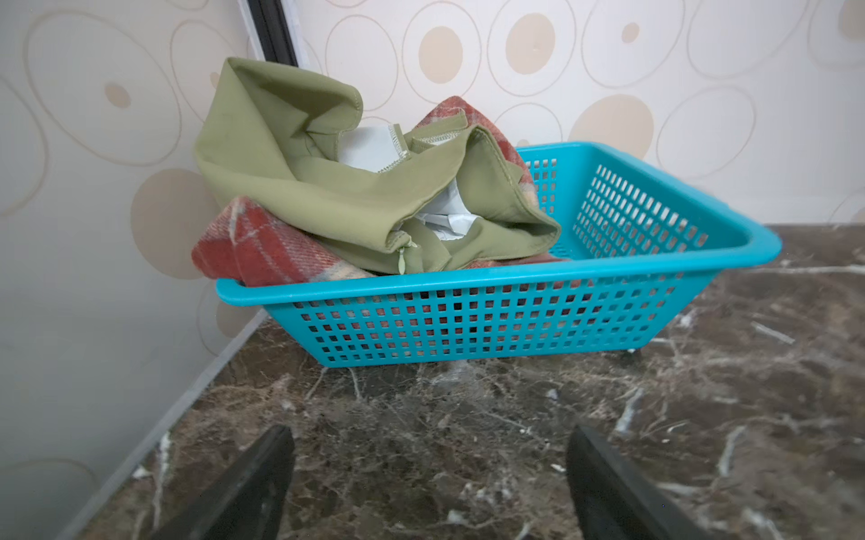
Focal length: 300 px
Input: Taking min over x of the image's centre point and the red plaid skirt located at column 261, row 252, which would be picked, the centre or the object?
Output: The object
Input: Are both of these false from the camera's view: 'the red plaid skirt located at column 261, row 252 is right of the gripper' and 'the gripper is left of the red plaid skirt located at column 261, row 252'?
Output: Yes
